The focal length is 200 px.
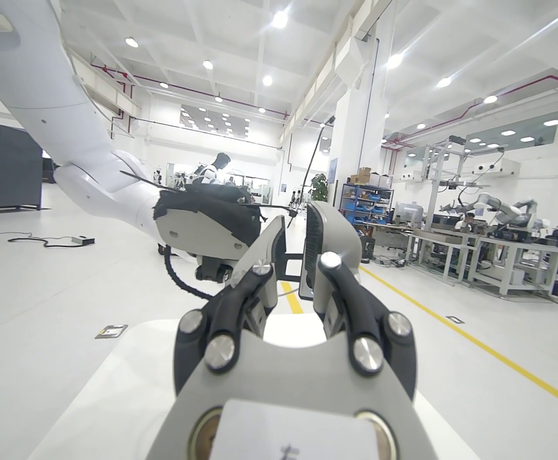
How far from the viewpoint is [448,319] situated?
6.482 feet

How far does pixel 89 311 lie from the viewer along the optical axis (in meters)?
1.44

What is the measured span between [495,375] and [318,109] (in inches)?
286.92

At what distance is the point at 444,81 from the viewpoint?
500.3cm

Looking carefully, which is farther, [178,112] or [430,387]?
[178,112]

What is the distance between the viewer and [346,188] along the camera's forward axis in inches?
221.06

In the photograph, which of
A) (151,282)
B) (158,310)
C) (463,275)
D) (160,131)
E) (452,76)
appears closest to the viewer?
(158,310)

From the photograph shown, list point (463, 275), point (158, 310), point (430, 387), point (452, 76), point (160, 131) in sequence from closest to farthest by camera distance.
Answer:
point (430, 387)
point (158, 310)
point (463, 275)
point (452, 76)
point (160, 131)

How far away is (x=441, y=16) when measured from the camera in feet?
12.35

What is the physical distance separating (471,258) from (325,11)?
584.5cm

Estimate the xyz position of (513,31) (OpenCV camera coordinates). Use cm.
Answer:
(426.2, -360.8, 374.5)

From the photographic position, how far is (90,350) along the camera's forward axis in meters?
1.12

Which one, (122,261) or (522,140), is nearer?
(122,261)

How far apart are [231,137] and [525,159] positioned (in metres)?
9.04

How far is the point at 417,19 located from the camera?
4004 mm

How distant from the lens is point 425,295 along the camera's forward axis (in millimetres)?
2522

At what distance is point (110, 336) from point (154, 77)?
880.1 centimetres

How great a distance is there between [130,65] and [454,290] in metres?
10.40

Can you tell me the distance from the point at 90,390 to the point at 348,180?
19.164 feet

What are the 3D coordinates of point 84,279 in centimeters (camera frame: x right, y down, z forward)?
(-199.9, 60.7, 183.9)

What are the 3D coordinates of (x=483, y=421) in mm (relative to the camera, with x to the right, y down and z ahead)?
(990, 1085, 1010)

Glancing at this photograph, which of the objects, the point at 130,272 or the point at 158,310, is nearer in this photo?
the point at 158,310

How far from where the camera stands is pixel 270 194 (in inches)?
314.59
